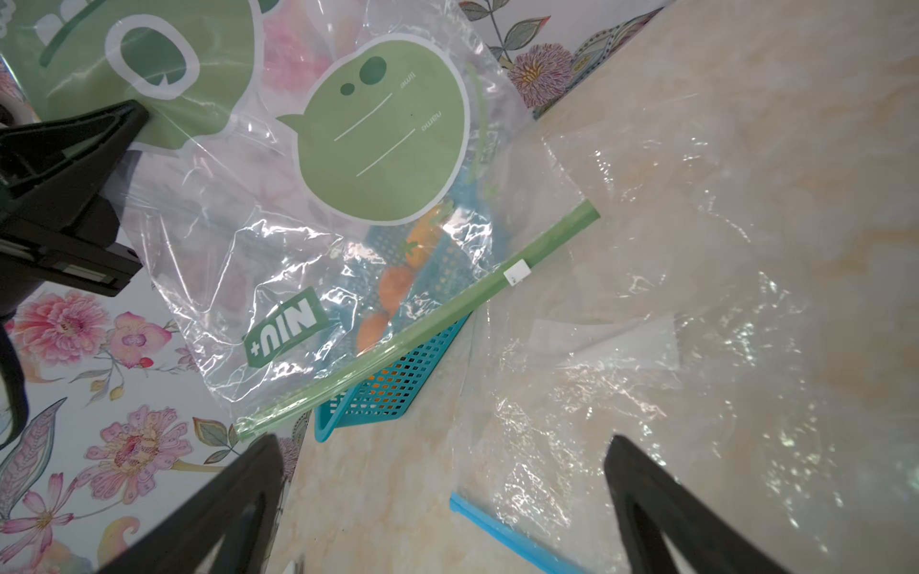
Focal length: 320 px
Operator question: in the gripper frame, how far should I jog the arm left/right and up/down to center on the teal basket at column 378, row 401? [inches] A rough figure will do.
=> 4 left / 9 down
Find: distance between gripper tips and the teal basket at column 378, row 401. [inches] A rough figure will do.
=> 13
